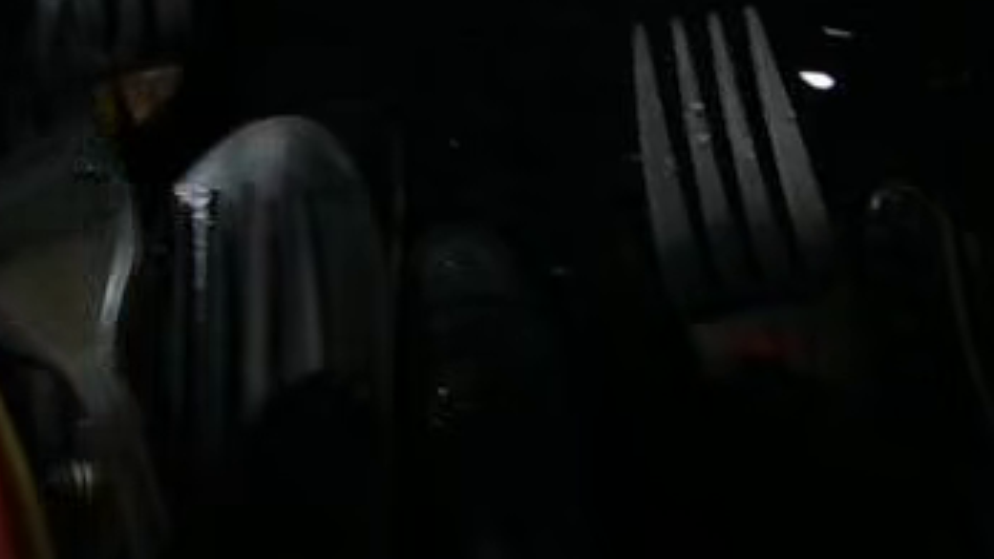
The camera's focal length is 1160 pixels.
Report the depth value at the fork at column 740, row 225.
16.1 centimeters.

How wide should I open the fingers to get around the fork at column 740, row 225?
2.5 centimeters.

